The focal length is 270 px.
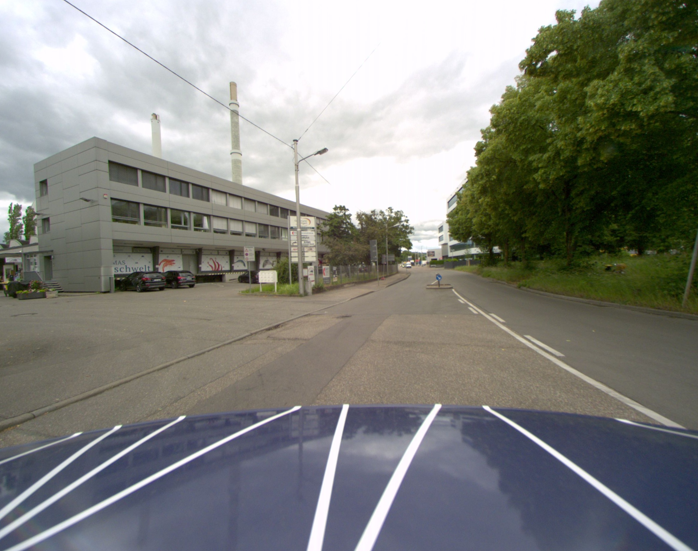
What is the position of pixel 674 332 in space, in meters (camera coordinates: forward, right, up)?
(6.75, 7.92, -1.39)

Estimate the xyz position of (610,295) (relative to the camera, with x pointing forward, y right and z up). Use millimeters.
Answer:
(10465, 9916, -752)

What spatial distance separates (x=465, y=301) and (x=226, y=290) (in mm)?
18740

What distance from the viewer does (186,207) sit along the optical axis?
92.8ft

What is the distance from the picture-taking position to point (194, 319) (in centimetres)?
1042

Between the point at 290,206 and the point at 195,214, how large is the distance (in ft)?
54.9

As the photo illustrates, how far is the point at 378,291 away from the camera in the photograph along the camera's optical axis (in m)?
22.5

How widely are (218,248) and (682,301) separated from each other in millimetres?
36686

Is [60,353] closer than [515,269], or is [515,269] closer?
[60,353]

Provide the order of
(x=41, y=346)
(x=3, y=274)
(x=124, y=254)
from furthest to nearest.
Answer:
(x=3, y=274) → (x=124, y=254) → (x=41, y=346)

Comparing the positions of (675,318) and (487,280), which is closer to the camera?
(675,318)

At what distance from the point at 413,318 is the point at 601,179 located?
11.4 m

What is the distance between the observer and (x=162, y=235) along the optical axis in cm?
2599

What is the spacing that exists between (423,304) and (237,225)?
28.8m

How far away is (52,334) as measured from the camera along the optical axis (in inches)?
337

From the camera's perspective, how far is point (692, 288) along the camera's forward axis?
8.48 m

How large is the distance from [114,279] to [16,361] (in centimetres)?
2057

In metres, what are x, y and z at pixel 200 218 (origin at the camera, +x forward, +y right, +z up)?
(31.60, -17.46, 6.66)

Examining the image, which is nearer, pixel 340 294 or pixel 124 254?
pixel 340 294

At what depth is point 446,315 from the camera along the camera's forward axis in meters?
9.69

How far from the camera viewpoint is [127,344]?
23.2 ft

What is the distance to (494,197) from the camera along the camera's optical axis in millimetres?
15850

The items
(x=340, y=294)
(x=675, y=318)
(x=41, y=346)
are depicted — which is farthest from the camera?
(x=340, y=294)
